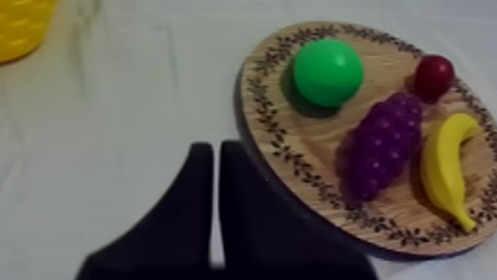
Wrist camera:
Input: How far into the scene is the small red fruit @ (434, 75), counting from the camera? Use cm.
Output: Roughly 46.6 cm.
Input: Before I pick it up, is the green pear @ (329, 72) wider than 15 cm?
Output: No.
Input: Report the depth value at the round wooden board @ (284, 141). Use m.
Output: Roughly 0.391 m.
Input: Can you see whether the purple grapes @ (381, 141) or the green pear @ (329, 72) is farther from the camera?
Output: The green pear.
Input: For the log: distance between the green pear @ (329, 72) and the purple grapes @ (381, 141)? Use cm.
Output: Roughly 8.9 cm.
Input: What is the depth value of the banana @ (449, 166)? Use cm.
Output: Roughly 36.0 cm.
